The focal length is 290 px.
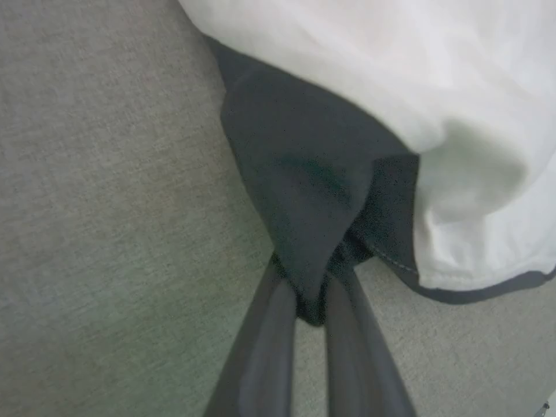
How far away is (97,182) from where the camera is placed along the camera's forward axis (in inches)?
4.33

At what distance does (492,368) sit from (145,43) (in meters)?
0.243

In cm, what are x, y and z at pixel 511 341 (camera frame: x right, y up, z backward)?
(14.0, -8.0, -16.0)

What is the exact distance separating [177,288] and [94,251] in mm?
33

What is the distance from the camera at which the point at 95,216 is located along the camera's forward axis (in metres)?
0.109

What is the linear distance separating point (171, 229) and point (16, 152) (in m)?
0.061

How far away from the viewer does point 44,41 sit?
0.110 meters

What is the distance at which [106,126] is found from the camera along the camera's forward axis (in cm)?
11.2

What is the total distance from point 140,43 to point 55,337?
0.117m

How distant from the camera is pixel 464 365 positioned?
5.88 inches

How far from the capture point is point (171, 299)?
0.113 metres

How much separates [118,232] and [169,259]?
0.021 metres

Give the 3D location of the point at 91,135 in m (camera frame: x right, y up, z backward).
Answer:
(-0.071, 0.028, -0.111)

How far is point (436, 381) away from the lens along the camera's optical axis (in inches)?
5.64

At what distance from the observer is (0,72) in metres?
0.106

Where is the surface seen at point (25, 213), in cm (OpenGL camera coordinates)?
(-9.0, -0.2, -10.4)

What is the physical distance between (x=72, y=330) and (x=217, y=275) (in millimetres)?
53

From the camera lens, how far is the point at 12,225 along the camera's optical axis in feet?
0.338
